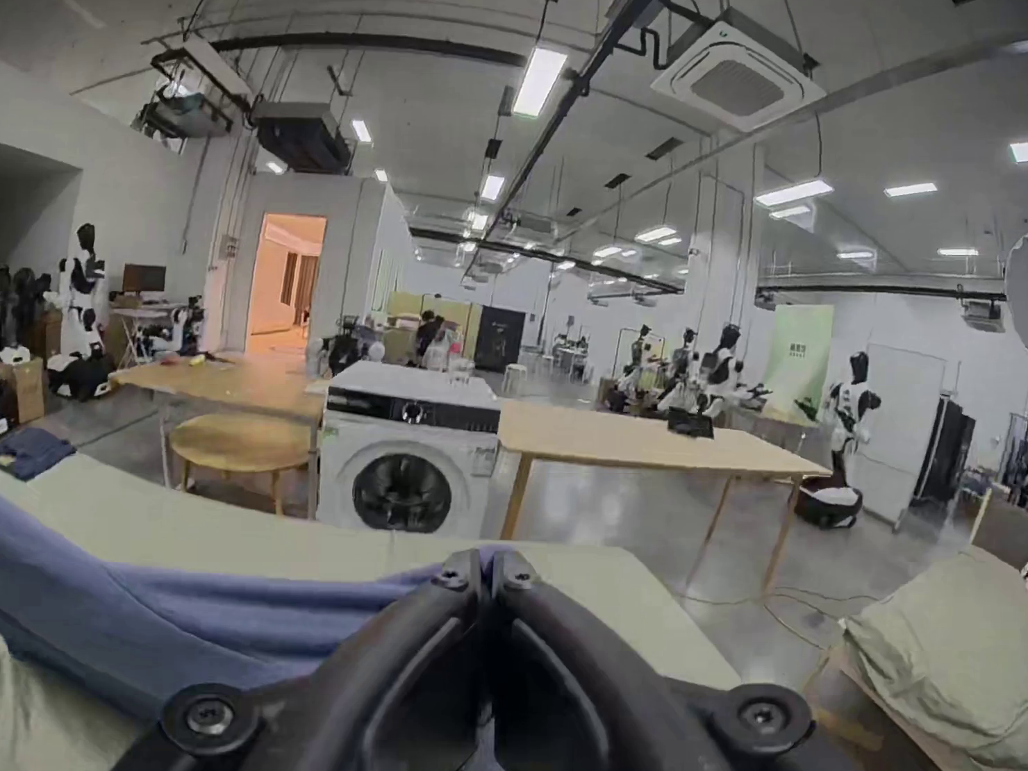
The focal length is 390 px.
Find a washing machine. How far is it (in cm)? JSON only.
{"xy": [409, 445], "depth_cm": 126.0}
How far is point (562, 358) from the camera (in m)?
7.988
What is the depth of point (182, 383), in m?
1.242
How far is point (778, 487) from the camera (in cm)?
342.1
